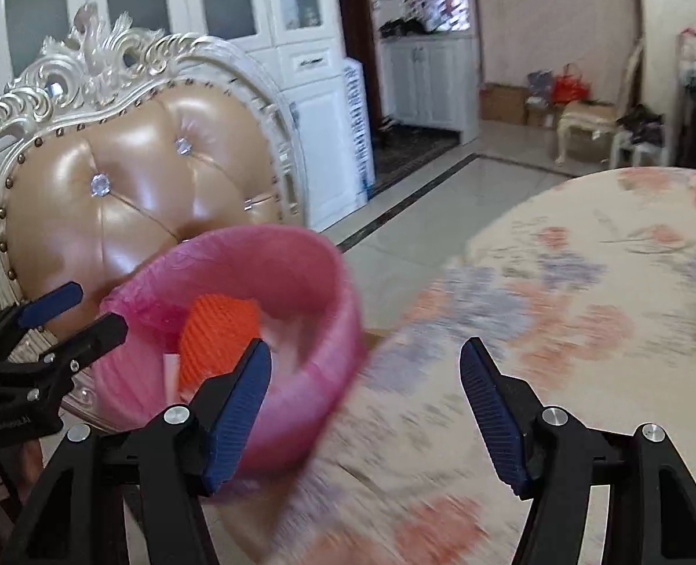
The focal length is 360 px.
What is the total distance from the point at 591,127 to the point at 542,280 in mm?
2461

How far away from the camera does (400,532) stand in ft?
0.522

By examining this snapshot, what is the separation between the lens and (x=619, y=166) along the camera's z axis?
1833mm

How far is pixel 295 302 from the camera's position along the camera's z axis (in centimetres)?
36.8

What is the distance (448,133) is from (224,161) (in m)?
3.051

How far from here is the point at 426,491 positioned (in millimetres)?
176

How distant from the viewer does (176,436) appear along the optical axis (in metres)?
0.070

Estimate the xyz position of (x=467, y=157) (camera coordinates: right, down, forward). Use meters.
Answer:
(0.952, -0.989, 2.621)

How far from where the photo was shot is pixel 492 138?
2.954m

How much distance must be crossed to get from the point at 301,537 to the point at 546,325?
235mm

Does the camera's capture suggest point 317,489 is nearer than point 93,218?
Yes

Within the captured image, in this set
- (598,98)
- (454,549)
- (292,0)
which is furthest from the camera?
(598,98)

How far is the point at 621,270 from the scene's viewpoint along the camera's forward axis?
0.934 feet

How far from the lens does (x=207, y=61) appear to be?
1.410ft

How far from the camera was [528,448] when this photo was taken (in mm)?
68

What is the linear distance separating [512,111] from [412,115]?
123.3 cm

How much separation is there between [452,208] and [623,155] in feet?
4.422

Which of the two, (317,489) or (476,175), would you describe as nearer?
(317,489)

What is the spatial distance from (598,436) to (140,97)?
52.7cm

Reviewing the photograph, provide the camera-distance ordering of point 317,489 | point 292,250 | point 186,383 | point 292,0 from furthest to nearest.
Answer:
point 292,0 > point 292,250 > point 186,383 > point 317,489

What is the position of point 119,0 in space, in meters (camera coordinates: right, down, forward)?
(-0.815, -0.941, 0.740)

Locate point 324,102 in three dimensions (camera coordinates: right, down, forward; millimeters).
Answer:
(-124, -893, 1625)

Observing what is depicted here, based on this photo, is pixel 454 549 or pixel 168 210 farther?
pixel 168 210
